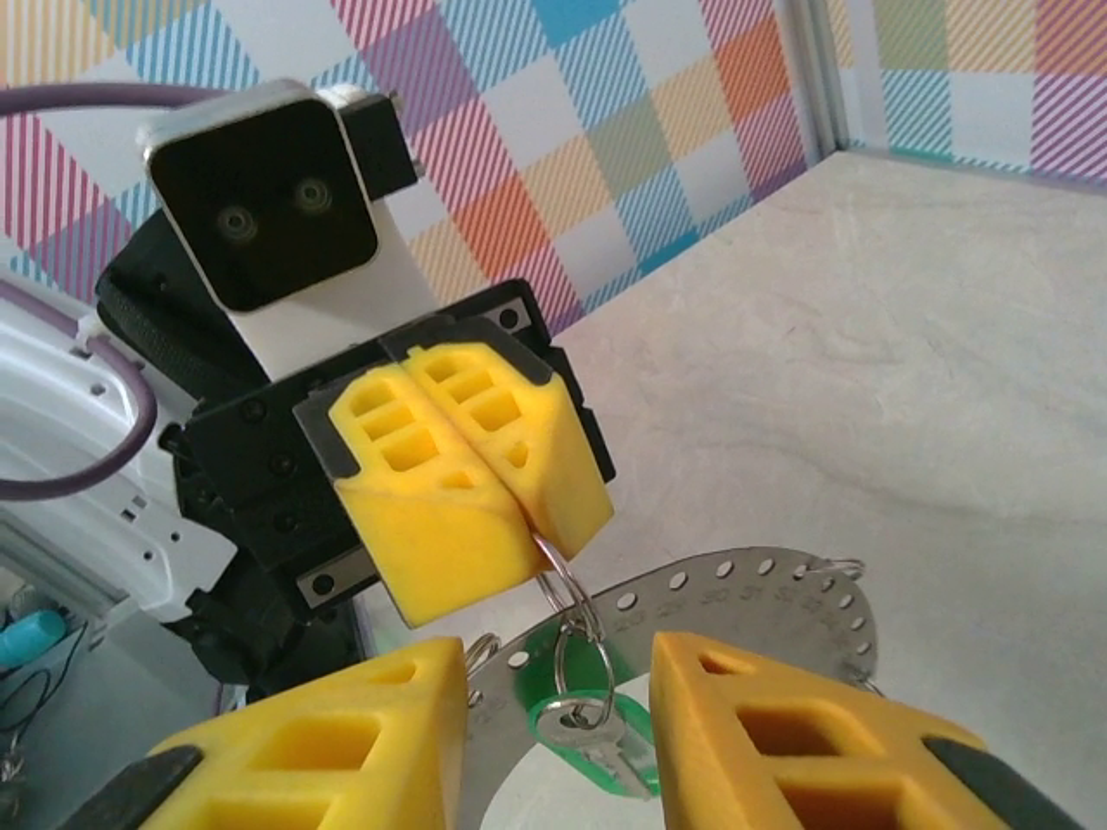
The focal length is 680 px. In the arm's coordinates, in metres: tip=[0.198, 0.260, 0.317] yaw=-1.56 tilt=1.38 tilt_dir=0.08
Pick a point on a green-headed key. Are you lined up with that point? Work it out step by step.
Green-headed key: pixel (580, 713)
Where the gripper would land if lowered straight down: below the picture
Offset right in the picture: about -0.014 m
Offset up in the picture: about 0.021 m
Picture right, in the arm's axes = (cos(yaw), sin(yaw)) = (cos(-1.56), sin(-1.56)) = (0.011, -1.000)
Picture up, in the arm's axes = (-sin(yaw), cos(yaw)) = (1.000, 0.011)
Move = offset right * picture right + offset up * picture up = -0.014 * (0.011, -1.000) + 0.021 * (1.000, 0.011) = (0.021, 0.014) m
New position = tip + move = (0.198, 0.260) + (0.021, 0.014) = (0.219, 0.274) m
Distance to move = sqrt(0.021^2 + 0.014^2) = 0.025 m
Lined up (within 0.02 m)? 0.025 >= 0.02, so no
